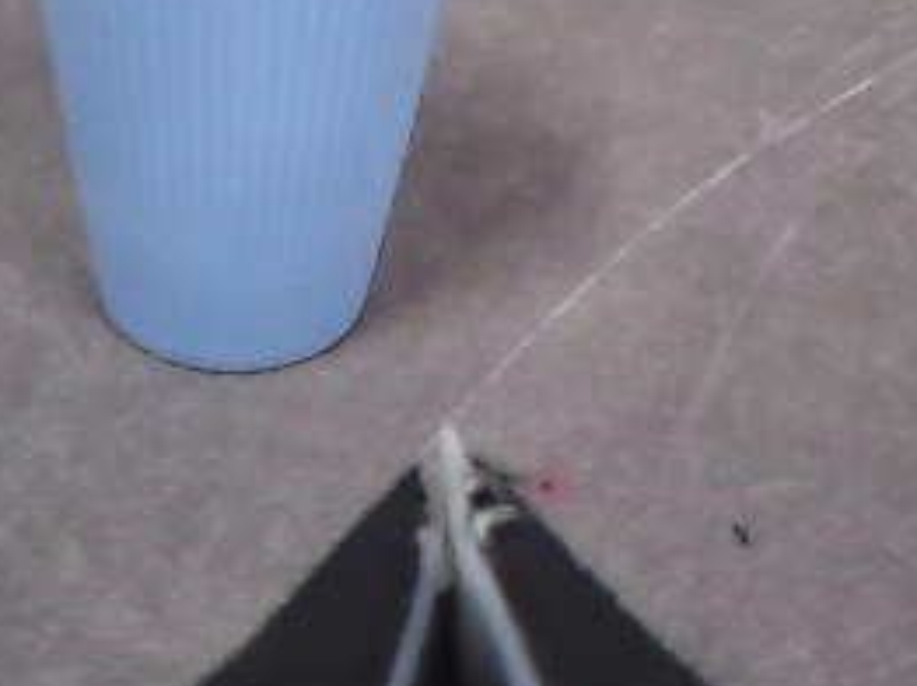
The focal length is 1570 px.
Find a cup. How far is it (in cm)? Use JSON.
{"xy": [239, 120], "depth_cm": 27.3}
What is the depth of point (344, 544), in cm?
11.2
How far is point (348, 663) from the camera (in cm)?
9.4
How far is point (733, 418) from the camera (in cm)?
31.7
